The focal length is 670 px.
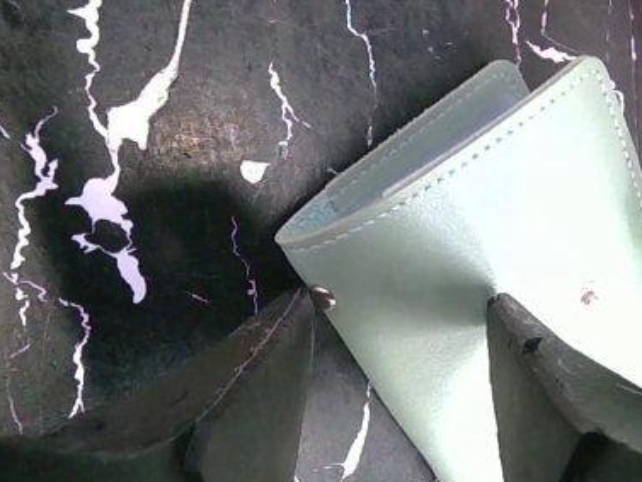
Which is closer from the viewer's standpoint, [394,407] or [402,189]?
[402,189]

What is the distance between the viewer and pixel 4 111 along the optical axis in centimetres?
12.9

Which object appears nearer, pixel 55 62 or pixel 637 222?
pixel 55 62

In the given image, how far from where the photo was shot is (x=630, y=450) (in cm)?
5.9

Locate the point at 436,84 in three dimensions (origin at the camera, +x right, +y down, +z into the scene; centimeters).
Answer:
(2.8, -3.8, 15.8)

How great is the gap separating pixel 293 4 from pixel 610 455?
114mm

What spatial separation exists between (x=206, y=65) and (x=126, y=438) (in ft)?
0.290

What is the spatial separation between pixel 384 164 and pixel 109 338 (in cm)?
6.9

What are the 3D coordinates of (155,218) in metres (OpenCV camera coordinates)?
(-0.033, -0.005, 0.141)

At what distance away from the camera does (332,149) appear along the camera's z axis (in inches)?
5.97

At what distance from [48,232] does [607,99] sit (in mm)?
119

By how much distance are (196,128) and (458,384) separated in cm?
8.3

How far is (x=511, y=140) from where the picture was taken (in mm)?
135

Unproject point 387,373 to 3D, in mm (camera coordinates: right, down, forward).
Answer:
(16, 31, 154)

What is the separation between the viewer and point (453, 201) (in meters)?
0.136

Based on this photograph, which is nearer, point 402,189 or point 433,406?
point 402,189

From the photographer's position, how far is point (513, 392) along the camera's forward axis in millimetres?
114

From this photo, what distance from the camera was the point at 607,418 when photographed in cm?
7.6

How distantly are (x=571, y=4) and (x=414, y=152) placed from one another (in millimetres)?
62

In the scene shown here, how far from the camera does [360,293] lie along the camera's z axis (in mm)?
143

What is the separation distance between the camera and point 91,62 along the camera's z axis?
0.132 m
